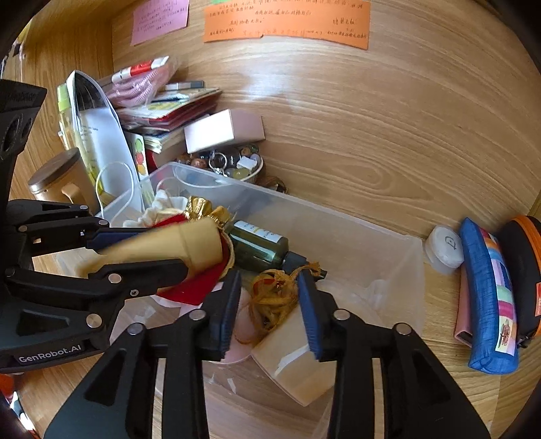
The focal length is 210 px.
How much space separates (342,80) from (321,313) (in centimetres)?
22.6

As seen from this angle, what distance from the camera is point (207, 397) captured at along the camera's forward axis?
114 millimetres

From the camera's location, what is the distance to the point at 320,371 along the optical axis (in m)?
0.090

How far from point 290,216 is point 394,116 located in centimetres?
16.5

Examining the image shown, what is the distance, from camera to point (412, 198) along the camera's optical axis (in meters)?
0.223

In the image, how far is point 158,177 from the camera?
197 millimetres

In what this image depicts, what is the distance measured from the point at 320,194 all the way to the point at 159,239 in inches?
8.66

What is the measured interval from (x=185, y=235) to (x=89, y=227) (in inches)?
2.79

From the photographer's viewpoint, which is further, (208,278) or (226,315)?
(208,278)

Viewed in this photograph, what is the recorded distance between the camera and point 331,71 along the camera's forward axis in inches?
6.88

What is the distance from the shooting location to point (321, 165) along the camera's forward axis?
0.836 feet

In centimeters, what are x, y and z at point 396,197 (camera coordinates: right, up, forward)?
(16.7, 3.6, 23.2)

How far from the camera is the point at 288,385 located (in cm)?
8.5

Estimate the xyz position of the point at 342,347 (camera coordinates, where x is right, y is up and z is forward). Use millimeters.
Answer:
(27, -44, 63)

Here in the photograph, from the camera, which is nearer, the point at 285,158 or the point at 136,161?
the point at 136,161

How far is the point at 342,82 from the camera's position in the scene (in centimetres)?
17.9

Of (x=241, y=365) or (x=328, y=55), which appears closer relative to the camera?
(x=241, y=365)
